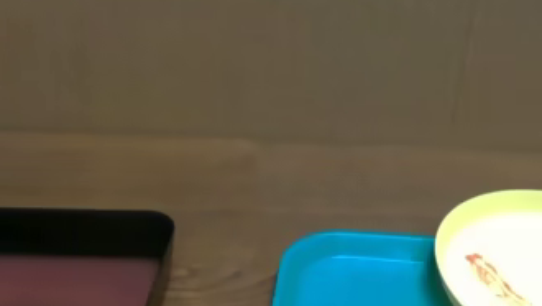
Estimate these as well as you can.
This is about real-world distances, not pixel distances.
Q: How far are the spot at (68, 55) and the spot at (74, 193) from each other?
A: 184 millimetres or so.
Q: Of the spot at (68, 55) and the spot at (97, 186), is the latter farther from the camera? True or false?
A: false
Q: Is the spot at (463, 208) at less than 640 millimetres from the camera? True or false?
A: true
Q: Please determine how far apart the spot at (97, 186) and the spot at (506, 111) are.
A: roughly 447 millimetres
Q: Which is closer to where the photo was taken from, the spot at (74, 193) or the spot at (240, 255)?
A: the spot at (240, 255)
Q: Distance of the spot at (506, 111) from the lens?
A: Roughly 597 millimetres from the viewpoint.
